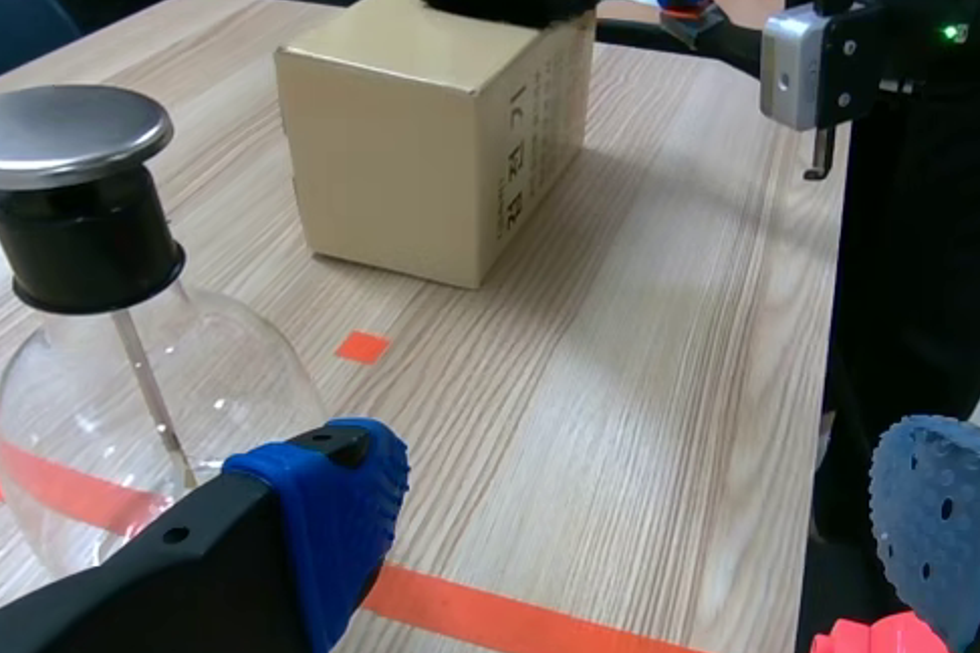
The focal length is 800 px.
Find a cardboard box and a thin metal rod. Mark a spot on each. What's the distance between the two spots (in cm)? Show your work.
Cardboard box: at (434, 123), depth ≈ 34.2 cm
Thin metal rod: at (124, 323), depth ≈ 20.0 cm
Gap in the image plane ≈ 11.7 cm
Depth gap = 34.2 - 20.0 = 14.2 cm
Total distance = √(gap in the image plane² + depth gap²) = √(11.7² + 14.2²) = 18.4 cm
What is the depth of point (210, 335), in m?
0.221
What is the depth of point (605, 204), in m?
0.466
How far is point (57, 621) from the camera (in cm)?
6.7
